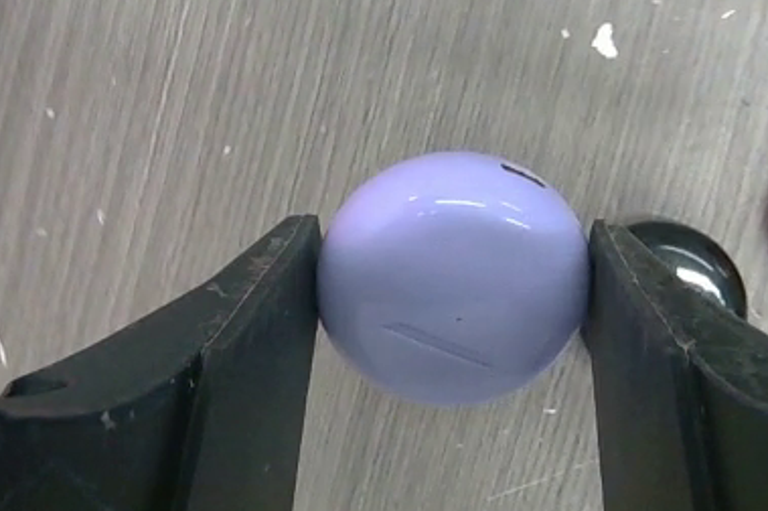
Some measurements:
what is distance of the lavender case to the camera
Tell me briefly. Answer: About 0.130 meters.
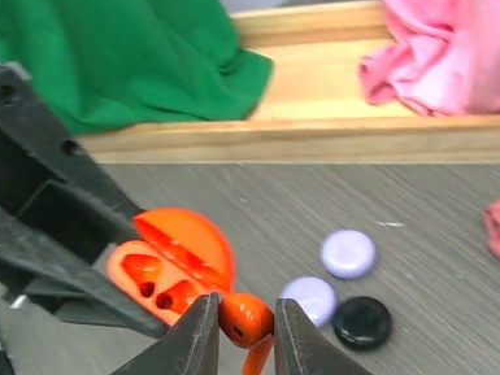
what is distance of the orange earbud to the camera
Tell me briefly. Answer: About 0.139 meters.
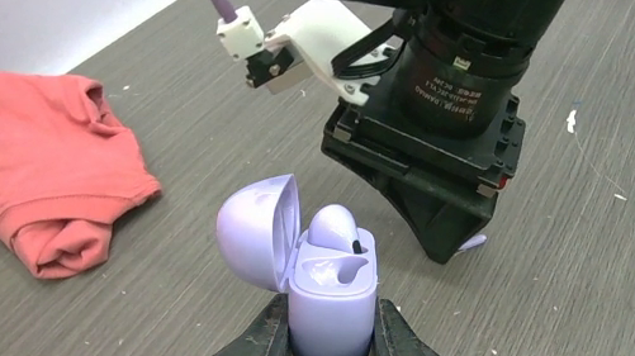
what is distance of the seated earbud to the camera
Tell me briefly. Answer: About 0.129 meters.
